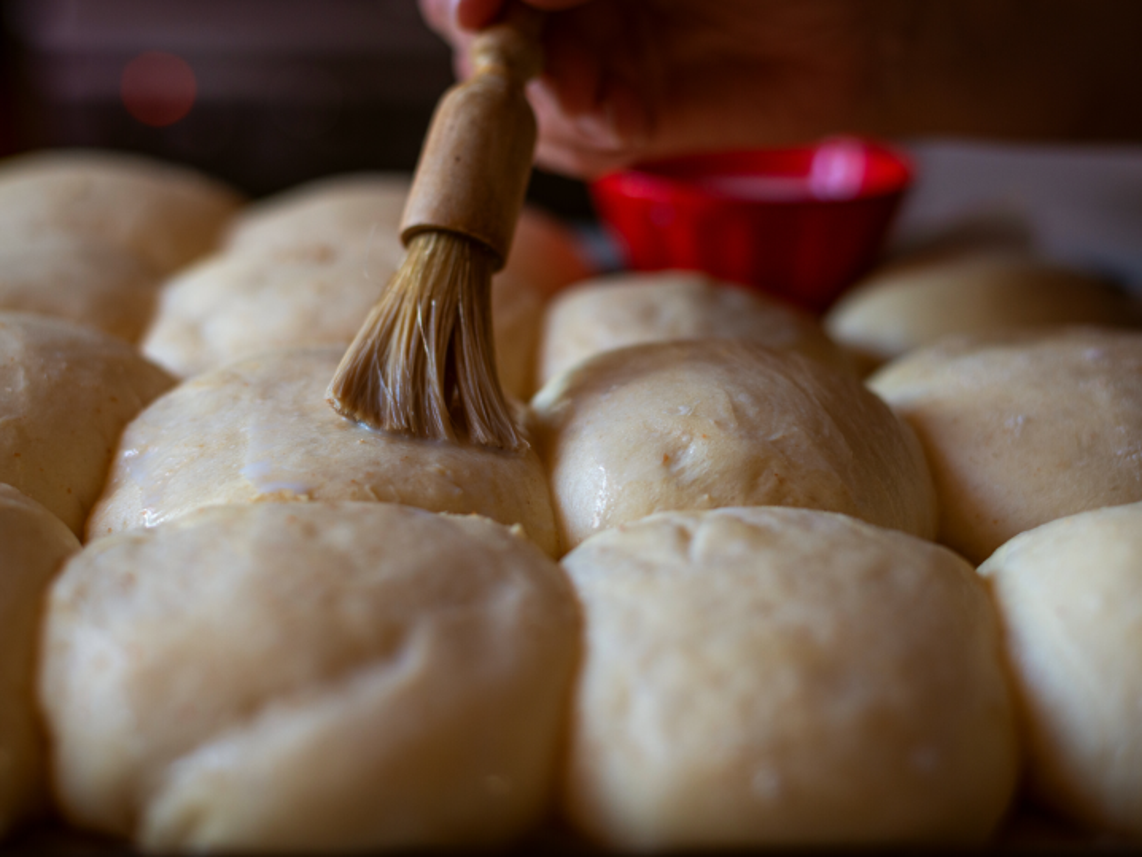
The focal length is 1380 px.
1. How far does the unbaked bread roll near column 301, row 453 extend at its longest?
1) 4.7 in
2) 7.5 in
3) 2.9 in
3) 2.9 in
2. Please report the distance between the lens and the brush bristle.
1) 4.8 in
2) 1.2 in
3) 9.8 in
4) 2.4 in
3) 9.8 in
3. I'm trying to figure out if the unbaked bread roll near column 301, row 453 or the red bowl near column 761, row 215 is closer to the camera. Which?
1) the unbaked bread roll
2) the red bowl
1) the unbaked bread roll
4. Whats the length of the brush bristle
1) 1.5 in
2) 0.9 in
1) 1.5 in
